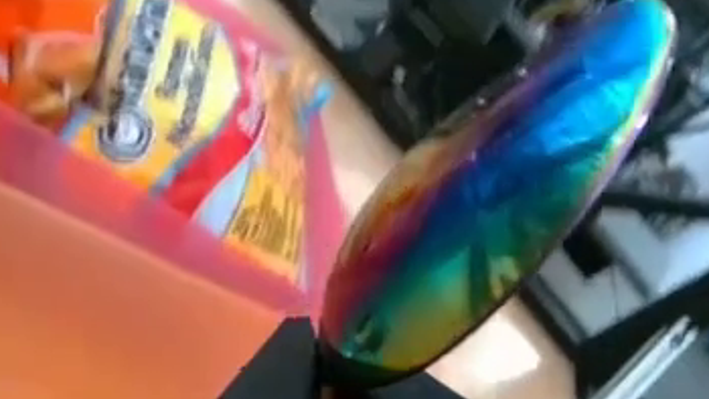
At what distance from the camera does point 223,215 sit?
0.241 m

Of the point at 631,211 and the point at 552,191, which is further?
the point at 631,211

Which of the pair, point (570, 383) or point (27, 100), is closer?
point (27, 100)

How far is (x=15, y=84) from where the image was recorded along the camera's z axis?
8.20 inches

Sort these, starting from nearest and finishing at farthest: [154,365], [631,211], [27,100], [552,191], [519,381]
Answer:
1. [552,191]
2. [154,365]
3. [27,100]
4. [519,381]
5. [631,211]

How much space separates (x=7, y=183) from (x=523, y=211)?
14.7cm

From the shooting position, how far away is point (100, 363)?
186 mm

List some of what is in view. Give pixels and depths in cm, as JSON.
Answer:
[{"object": "iridescent spoon", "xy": [509, 177], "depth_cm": 7.2}]

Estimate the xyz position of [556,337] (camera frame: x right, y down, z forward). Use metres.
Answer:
(0.192, 0.134, 0.670)

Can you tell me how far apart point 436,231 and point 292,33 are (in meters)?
0.588

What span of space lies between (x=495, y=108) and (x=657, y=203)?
1.944 ft

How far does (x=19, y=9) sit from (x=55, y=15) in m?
0.012

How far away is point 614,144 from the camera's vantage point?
7.2 cm

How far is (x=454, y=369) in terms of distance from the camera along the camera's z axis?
0.452 m

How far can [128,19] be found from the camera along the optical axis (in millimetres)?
253

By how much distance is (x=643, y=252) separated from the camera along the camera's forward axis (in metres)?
0.886

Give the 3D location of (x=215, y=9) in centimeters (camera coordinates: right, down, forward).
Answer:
(-6.8, -9.3, 31.8)

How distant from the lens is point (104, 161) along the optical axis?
0.708 feet
